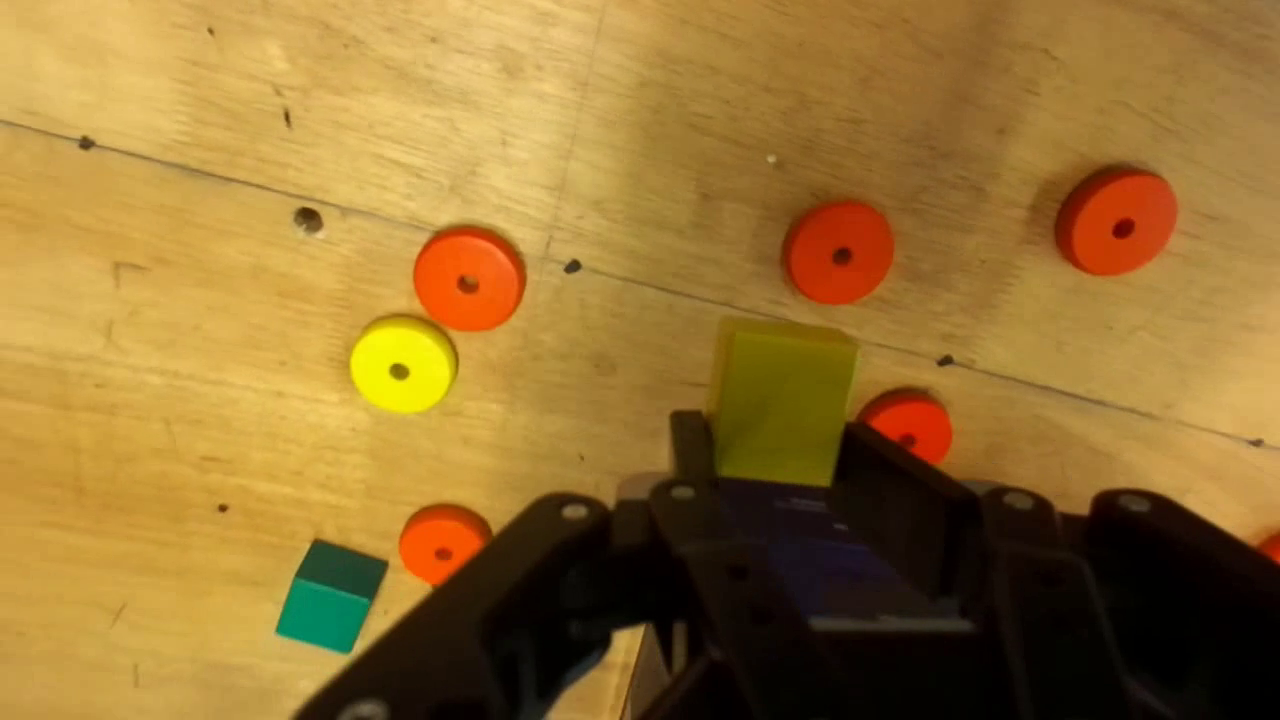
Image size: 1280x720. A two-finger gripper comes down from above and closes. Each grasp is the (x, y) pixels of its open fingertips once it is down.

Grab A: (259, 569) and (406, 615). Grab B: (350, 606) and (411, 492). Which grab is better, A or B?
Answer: A

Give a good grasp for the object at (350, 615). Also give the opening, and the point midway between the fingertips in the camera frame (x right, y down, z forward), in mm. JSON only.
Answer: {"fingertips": [[274, 566], [397, 604]], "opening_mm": 53, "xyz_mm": [-131, 95, 314]}

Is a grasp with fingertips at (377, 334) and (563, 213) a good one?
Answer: No

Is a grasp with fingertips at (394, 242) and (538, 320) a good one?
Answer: Yes

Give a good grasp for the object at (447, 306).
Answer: [[391, 235], [548, 314]]

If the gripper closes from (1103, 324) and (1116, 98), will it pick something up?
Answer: Yes

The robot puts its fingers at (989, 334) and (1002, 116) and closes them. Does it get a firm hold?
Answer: No

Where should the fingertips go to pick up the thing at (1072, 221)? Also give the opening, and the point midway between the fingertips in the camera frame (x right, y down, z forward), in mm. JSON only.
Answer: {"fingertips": [[1055, 293], [1167, 139]], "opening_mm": 59, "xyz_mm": [160, -50, 253]}

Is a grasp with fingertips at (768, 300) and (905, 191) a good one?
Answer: Yes

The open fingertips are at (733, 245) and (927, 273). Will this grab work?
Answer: Yes

